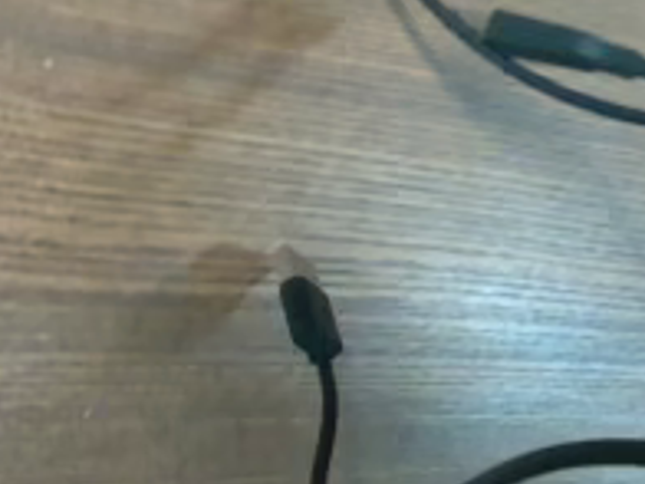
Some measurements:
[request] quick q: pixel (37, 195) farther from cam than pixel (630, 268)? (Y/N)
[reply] N
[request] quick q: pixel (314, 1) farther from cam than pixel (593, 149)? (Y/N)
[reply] N
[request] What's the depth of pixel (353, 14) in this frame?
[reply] Seen from the camera, pixel (353, 14) lies at a depth of 0.285 m.
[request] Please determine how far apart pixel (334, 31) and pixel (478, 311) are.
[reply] Straight-line distance, pixel (334, 31) to pixel (478, 311): 0.087 m.
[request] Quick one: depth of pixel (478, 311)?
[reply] Pixel (478, 311) is at a depth of 0.303 m.
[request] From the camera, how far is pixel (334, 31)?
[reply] The distance between the camera and pixel (334, 31) comes out to 0.282 m.
